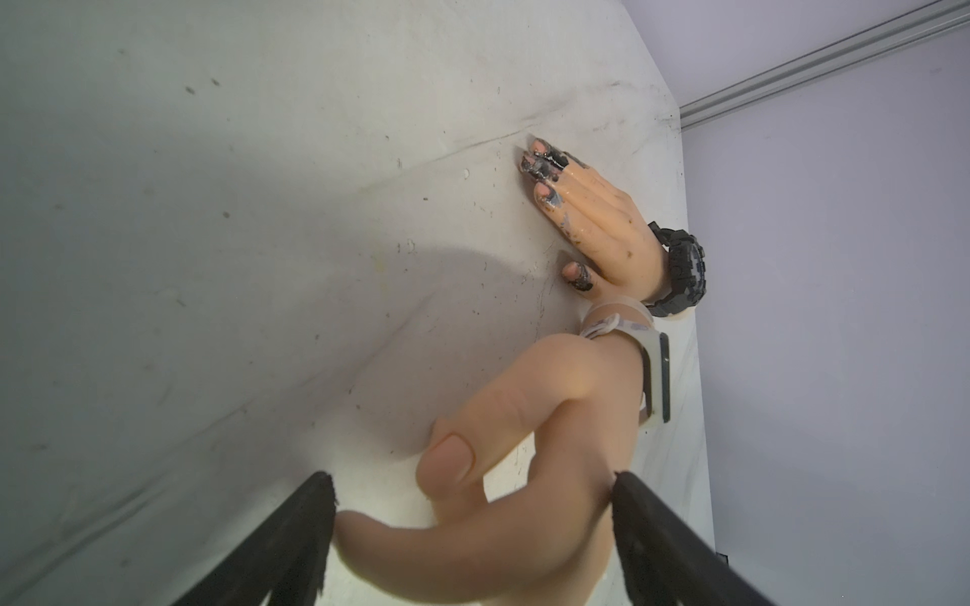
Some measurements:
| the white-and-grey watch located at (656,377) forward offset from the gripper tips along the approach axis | 7.2 cm |
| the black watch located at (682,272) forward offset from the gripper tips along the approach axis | 19.2 cm |
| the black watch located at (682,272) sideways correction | Right: 16.6 cm |
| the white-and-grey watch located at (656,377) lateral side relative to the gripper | Right |
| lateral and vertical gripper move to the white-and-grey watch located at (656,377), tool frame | Right: 8.9 cm, down: 2.1 cm |
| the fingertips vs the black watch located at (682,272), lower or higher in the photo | Lower |
